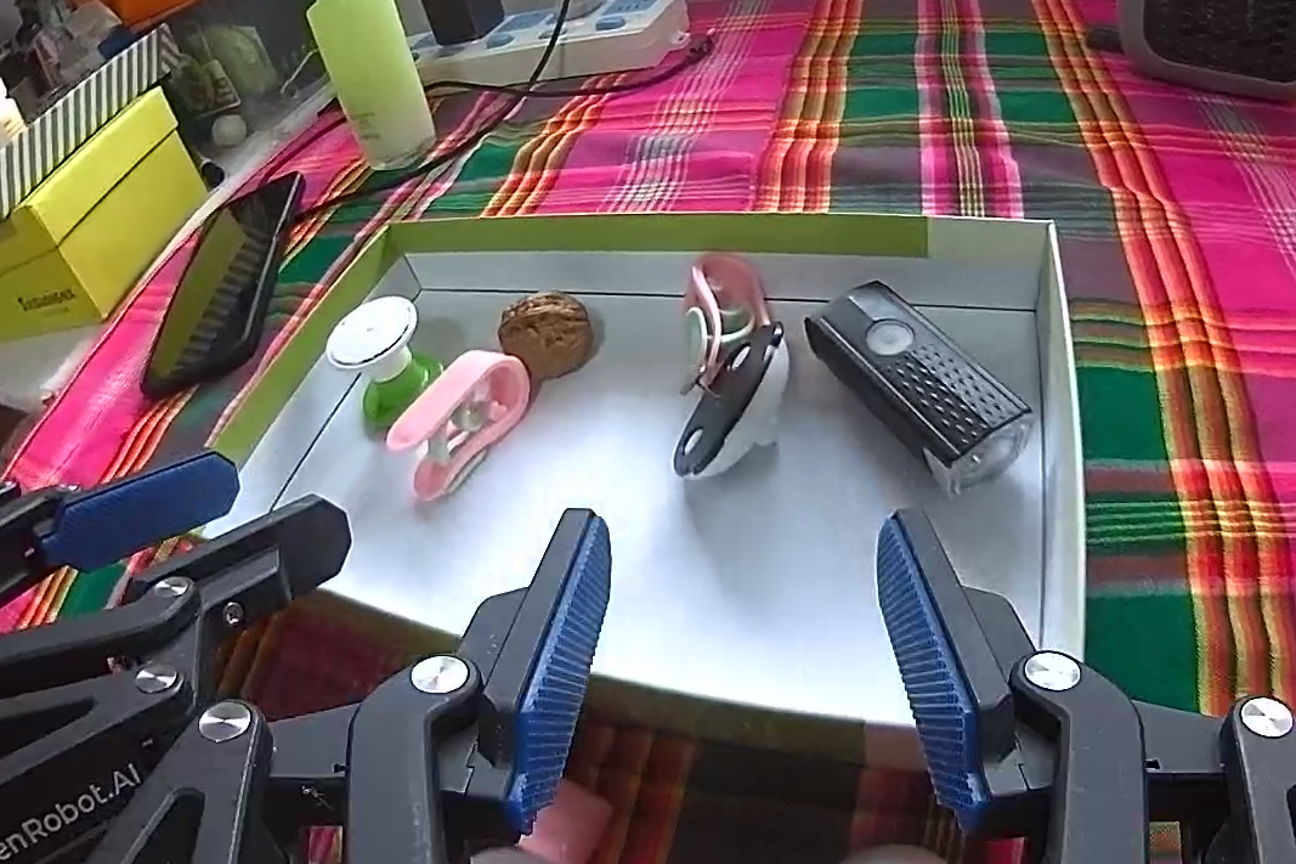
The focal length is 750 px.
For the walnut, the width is 1.1 inches.
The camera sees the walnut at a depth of 8.9 inches.
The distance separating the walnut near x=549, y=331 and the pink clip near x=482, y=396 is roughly 1.1 inches.
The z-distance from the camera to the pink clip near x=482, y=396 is 8.5 inches.
